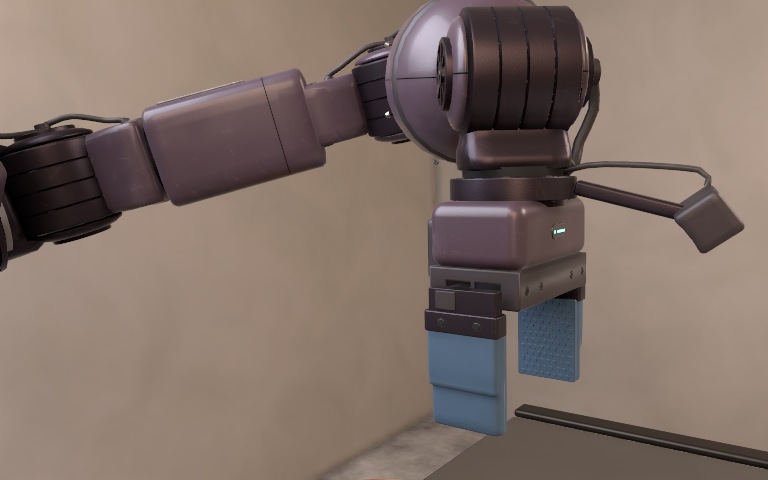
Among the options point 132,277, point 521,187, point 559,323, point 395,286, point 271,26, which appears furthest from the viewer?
point 395,286

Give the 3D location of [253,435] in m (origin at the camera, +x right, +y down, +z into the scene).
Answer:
(-0.430, 0.643, 2.165)

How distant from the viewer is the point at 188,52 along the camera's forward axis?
190.6 centimetres

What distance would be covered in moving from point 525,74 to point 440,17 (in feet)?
0.379

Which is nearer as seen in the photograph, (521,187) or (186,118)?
(521,187)

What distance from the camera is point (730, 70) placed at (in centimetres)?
227.1

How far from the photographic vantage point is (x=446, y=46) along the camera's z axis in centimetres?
34.5

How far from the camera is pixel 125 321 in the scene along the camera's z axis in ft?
5.822

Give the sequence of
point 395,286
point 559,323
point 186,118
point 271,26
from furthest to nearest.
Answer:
point 395,286, point 271,26, point 186,118, point 559,323

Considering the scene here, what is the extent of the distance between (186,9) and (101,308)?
0.878 m

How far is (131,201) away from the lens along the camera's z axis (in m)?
0.664

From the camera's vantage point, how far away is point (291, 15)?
2.237 metres

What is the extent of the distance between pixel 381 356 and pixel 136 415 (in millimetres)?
1135

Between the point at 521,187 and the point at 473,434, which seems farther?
the point at 473,434

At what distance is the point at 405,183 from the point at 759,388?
153.2 cm

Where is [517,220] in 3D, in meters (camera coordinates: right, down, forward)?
(0.065, -0.009, 0.320)

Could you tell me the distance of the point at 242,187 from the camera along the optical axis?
0.676m

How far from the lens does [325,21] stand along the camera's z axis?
2.376 m

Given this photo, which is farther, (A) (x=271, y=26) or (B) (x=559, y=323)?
(A) (x=271, y=26)

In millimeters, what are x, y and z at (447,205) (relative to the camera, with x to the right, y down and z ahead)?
(33, -18, 344)

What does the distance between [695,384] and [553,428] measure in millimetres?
1789

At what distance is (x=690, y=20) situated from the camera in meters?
2.332

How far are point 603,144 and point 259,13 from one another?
1372 mm
